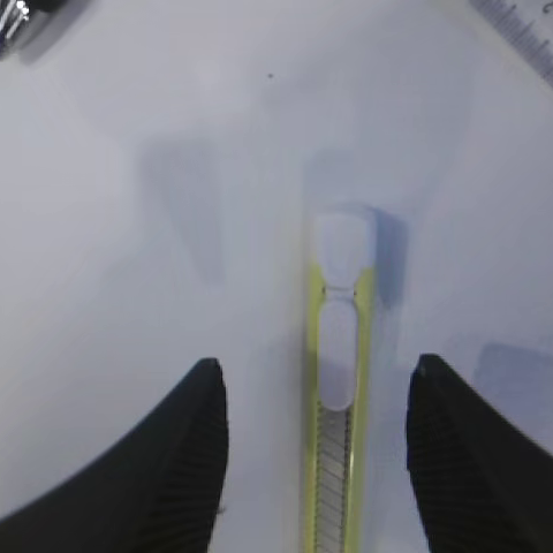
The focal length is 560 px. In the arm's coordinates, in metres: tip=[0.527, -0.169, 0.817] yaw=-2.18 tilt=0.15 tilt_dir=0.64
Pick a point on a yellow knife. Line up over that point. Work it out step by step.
Yellow knife: at (336, 381)
Spot straight below the gripper: (318, 348)
Gap right in the picture: about 0.005 m
Gap up in the picture: about -0.009 m
Picture right, in the arm's axes = (cos(yaw), sin(yaw)) = (cos(-2.18), sin(-2.18)) = (-0.572, -0.820)
Picture up, in the arm's axes = (-sin(yaw), cos(yaw)) = (0.820, -0.572)
Move = gap right * picture right + gap up * picture up = 0.005 * (-0.572, -0.820) + (-0.009) * (0.820, -0.572) = (-0.010, 0.001) m
Goal = tip + move = (0.527, -0.169) + (-0.010, 0.001) = (0.517, -0.168) m
Length of the move = sqrt((-0.010)^2 + 0.001^2) = 0.010 m
Lined up already (within 0.02 m)? 0.010 < 0.02, so yes
